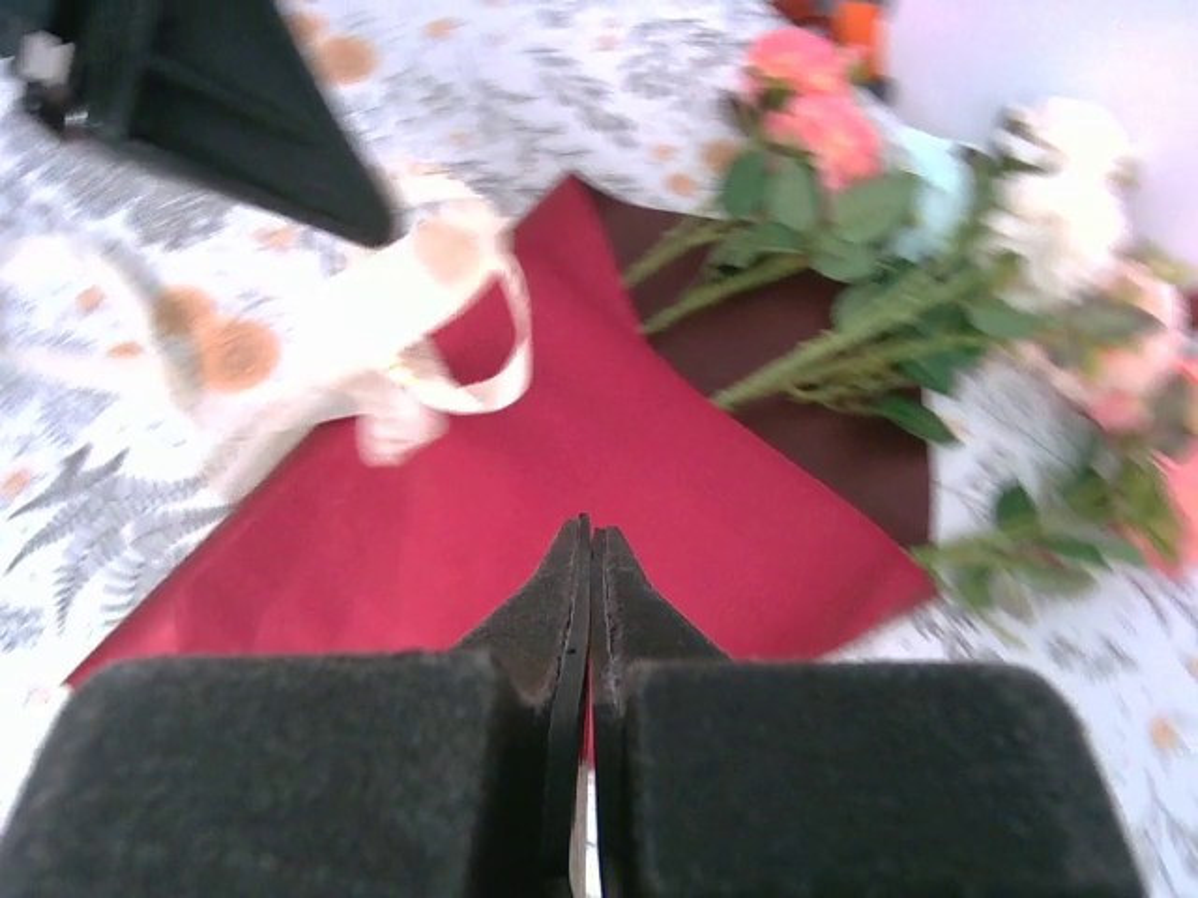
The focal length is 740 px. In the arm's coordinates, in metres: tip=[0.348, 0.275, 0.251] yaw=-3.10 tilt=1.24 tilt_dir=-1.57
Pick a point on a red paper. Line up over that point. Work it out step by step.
Red paper: pixel (347, 556)
Spot straight below the gripper: (546, 655)
Gap right in the picture: about -0.094 m
Gap up in the picture: about 0.038 m
Picture right, in the arm's axes = (cos(yaw), sin(yaw)) = (cos(-3.10), sin(-3.10)) = (-0.999, -0.042)
Picture up, in the arm's axes = (-sin(yaw), cos(yaw)) = (0.042, -0.999)
Move = gap right * picture right + gap up * picture up = -0.094 * (-0.999, -0.042) + 0.038 * (0.042, -0.999) = (0.096, -0.034) m
Goal = tip + move = (0.348, 0.275) + (0.096, -0.034) = (0.444, 0.241) m
Length of the move = sqrt(0.096^2 + (-0.034)^2) = 0.102 m
Lined up already (within 0.02 m)? 0.102 >= 0.02, so no
